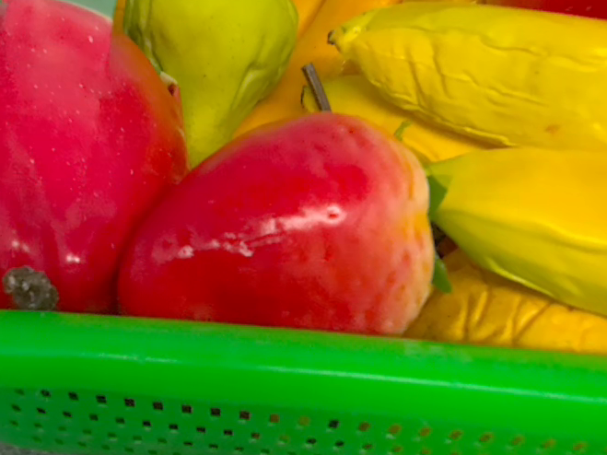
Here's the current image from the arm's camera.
Question: Check whether the distance from the camera to the spot at (75,132) exceeds 0.22 meters.
Answer: No

Question: Compare the depth of the spot at (411,202) and the spot at (140,451); which is closer to the camera?
Answer: The spot at (411,202)

Question: Distance of the spot at (336,144) from the lens?
Answer: 0.147 meters

Question: How far is the spot at (75,132) away from the spot at (273,251)?
Answer: 0.052 meters

Question: Checking: how far is the spot at (336,144) from the spot at (158,361)?
Answer: 0.062 meters

Question: The spot at (329,440) to the spot at (411,202), how far?
Answer: 0.063 meters

